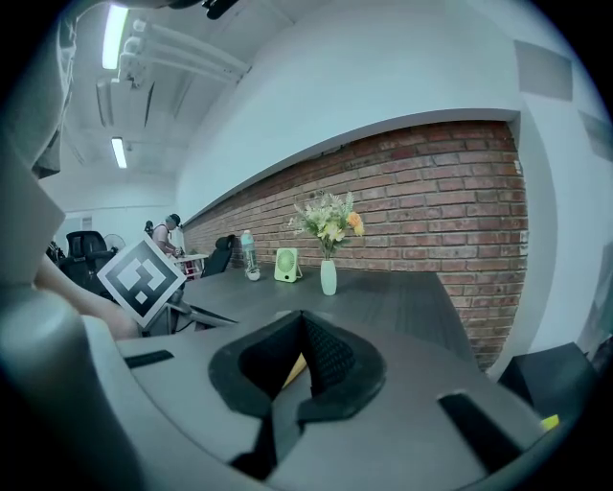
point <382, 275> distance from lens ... 60.7cm
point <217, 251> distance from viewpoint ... 144.1cm
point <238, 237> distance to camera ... 144.6cm
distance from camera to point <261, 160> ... 90.1cm
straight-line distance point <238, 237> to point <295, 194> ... 86.6cm
